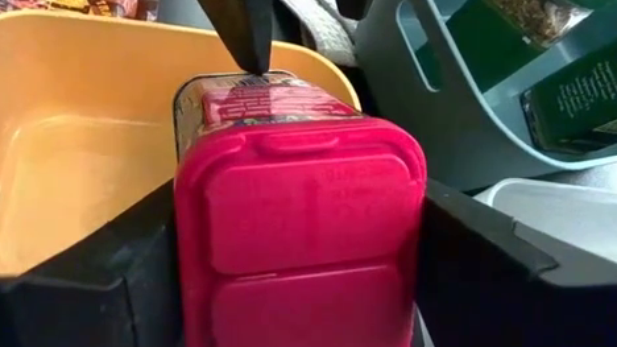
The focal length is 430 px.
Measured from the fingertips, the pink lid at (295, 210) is 0.034 m away.
